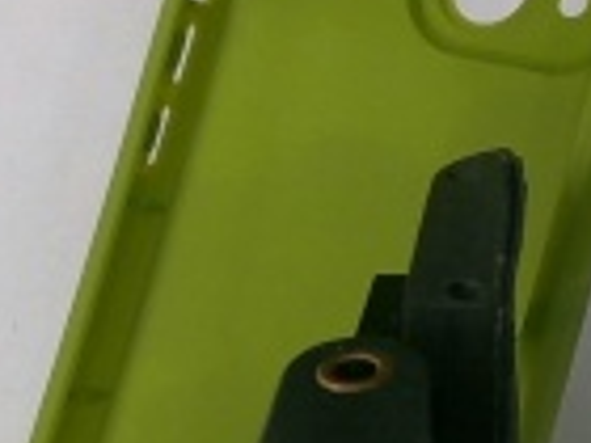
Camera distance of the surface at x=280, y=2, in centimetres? 15.3 cm
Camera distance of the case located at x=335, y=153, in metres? 0.143 m
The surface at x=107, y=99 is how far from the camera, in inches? 13.5 in
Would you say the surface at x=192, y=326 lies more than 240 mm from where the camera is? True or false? false
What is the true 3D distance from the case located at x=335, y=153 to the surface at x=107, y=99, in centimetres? 21.4 cm
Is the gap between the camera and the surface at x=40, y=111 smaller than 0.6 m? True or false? true
